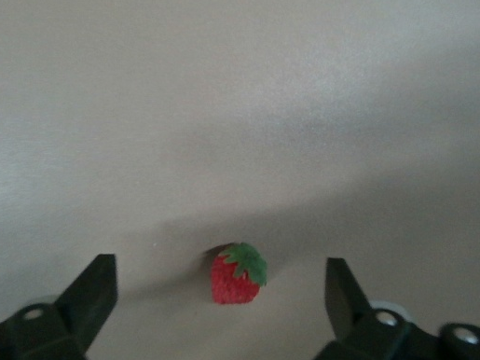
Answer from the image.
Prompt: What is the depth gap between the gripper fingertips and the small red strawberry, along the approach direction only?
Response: 0.029 m

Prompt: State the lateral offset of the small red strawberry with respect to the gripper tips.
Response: right: 0.007 m

